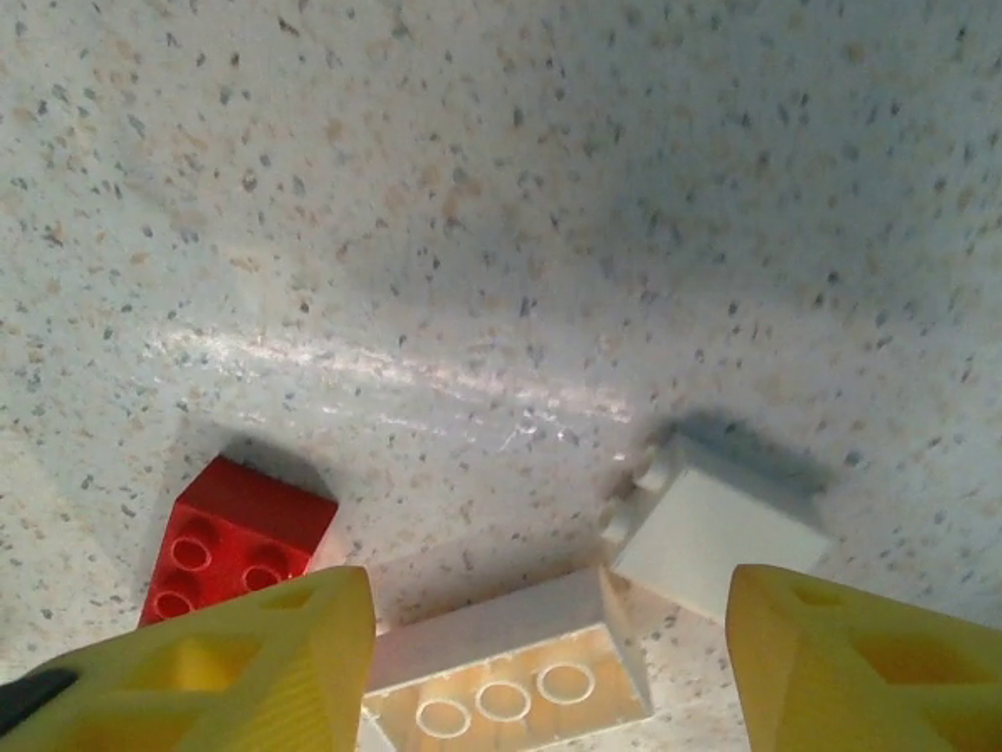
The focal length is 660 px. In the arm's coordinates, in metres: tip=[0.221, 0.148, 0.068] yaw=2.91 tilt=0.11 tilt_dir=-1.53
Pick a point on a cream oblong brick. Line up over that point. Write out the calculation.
Cream oblong brick: at (504, 677)
Going straight down, the gripper lands at: (555, 418)
Error right in the image ~ -0.012 m
Error up in the image ~ -0.058 m
Image right, in the arm's axes = (cos(yaw), sin(yaw)) = (cos(2.91), sin(2.91)) = (-0.973, 0.230)
Image up, in the arm's axes = (-sin(yaw), cos(yaw)) = (-0.230, -0.973)
Move = error right * image right + error up * image up = -0.012 * (-0.973, 0.230) + (-0.058) * (-0.230, -0.973) = (0.025, 0.054) m
Goal = tip + move = (0.221, 0.148) + (0.025, 0.054) = (0.246, 0.202) m
Length of the move = sqrt(0.025**2 + 0.054**2) = 0.060 m
Lined up to begin with (within 0.02 m)? 0.060 >= 0.02, so no
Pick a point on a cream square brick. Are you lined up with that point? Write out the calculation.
Cream square brick: at (714, 527)
Going straight down, the gripper lands at: (555, 418)
Error right in the image ~ 0.034 m
Error up in the image ~ -0.019 m
Image right, in the arm's axes = (cos(yaw), sin(yaw)) = (cos(2.91), sin(2.91)) = (-0.973, 0.230)
Image up, in the arm's axes = (-sin(yaw), cos(yaw)) = (-0.230, -0.973)
Move = error right * image right + error up * image up = 0.034 * (-0.973, 0.230) + (-0.019) * (-0.230, -0.973) = (-0.029, 0.026) m
Goal = tip + move = (0.221, 0.148) + (-0.029, 0.026) = (0.192, 0.174) m
Length of the move = sqrt((-0.029)**2 + 0.026**2) = 0.039 m
Lined up (within 0.02 m)? 0.039 >= 0.02, so no
